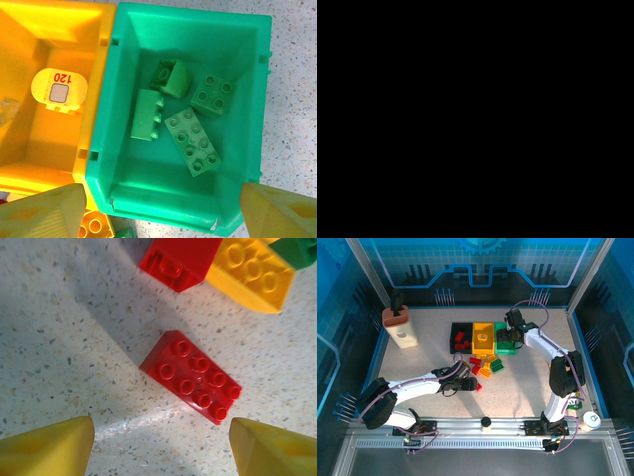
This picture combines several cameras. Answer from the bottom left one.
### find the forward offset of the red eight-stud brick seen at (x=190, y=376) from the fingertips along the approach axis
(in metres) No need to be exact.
~0.03 metres

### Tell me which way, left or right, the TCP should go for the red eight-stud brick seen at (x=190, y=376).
right

